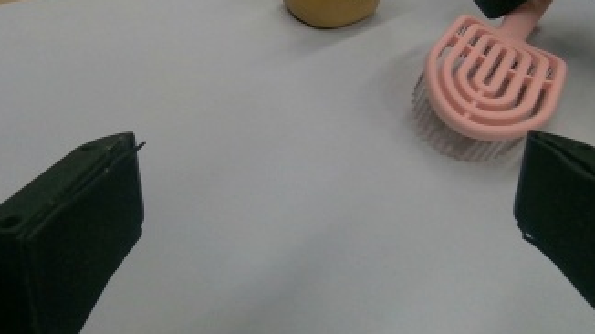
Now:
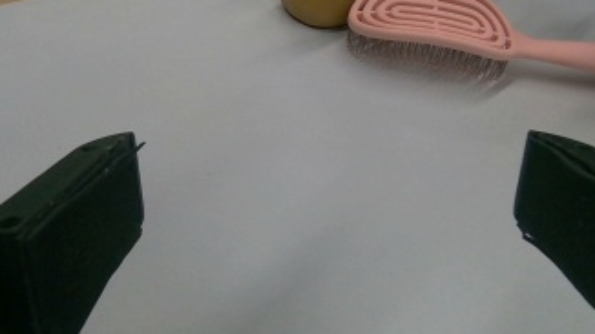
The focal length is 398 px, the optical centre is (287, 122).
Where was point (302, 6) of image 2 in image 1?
[304, 6]
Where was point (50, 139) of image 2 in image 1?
[51, 138]
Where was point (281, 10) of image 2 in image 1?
[284, 10]
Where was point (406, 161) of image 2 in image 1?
[408, 162]
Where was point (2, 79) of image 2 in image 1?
[4, 78]
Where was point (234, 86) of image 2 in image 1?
[236, 86]
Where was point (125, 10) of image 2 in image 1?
[126, 9]
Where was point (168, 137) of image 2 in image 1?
[170, 137]
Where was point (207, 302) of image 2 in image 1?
[208, 302]
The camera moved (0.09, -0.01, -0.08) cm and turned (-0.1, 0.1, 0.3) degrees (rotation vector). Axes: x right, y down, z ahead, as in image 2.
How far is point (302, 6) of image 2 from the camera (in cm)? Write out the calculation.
Match in image 1: (304, 6)
Lens distortion: small
With the camera's turn undone = (304, 6) rotated by (0.1, -0.1, -0.3) degrees = (303, 5)
Shift in x = 303 - 302 = 1 px, too small to triangulate
Depth by eye ≈ 30.9 cm
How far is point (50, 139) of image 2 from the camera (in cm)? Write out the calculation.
Match in image 1: (51, 138)
Lens distortion: small
With the camera's turn undone = (51, 138) rotated by (0.1, -0.1, -0.3) degrees = (50, 139)
Shift in x = 50 - 50 = 0 px, too small to triangulate
Depth by eye ≈ 21.1 cm
